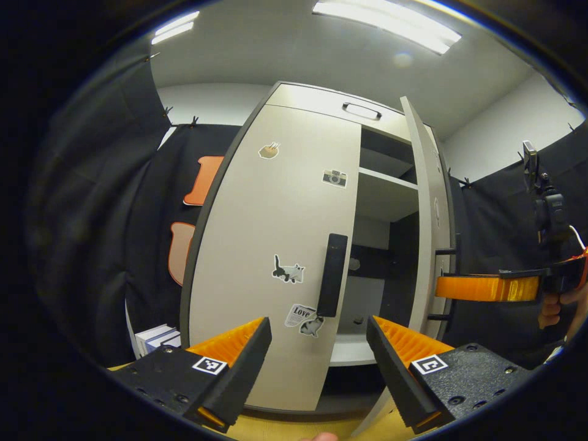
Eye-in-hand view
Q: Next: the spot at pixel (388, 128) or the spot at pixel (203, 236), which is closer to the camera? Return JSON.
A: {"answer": "spot at pixel (203, 236)"}
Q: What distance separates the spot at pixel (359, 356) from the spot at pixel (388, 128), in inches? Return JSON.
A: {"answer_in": 26.0}
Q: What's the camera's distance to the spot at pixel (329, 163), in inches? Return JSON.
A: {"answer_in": 14.7}
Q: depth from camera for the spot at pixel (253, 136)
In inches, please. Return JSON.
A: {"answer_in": 14.9}
